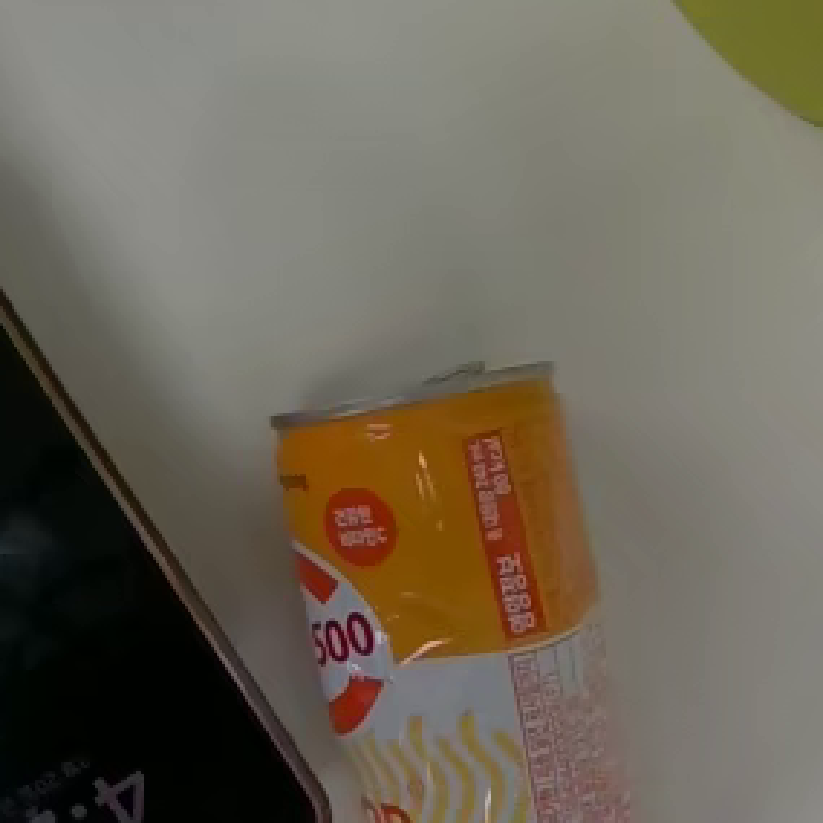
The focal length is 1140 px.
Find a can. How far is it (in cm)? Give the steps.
Location: (446, 573)
Edges: (355, 769), (609, 716)
Apparent span = sqrt((609 - 355)**2 + (769 - 716)**2) = 259 px
Real span ~ 4.6 cm
Distance = focal length * real span / apparent span = 1140 * 4.6 / 259 = 20.2 cm
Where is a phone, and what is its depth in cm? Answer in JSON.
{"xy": [38, 697], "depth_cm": 18.2}
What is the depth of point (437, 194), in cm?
22.9
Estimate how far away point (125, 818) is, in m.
0.19
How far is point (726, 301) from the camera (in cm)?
25.0
